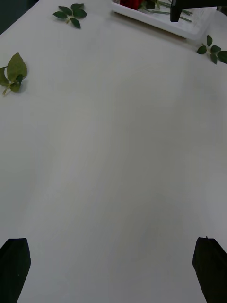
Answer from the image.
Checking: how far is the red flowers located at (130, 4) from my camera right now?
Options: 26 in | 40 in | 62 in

26 in

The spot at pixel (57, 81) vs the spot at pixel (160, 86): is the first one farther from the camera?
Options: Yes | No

No

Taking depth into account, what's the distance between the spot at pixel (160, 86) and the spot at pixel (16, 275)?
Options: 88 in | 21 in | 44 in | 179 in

21 in

